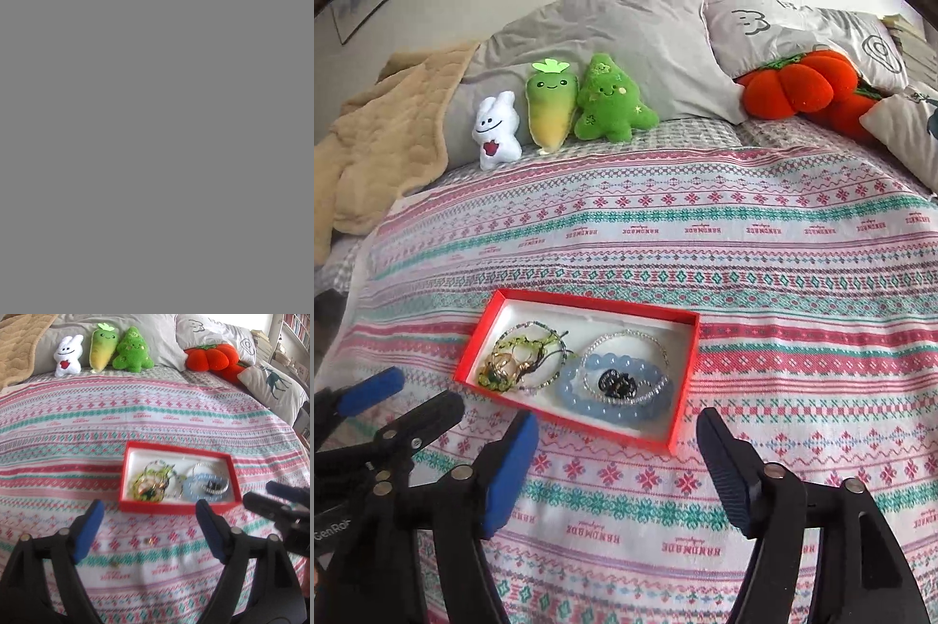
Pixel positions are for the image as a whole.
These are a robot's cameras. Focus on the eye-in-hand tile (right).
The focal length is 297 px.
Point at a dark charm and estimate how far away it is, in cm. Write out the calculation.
Pixel: (614, 381)
Edges: (599, 379), (637, 391)
Span in the image = √((637 − 599)² + (391 − 379)²) = 40 px
Actual span ≈ 2.6 cm
Depth = focal length × actual span ÷ span in the image = 297 × 2.6 ÷ 40 = 19.3 cm
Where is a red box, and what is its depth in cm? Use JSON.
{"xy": [684, 379], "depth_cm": 17.8}
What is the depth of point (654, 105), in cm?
49.5
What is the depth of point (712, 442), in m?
0.097
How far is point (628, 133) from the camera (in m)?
0.484
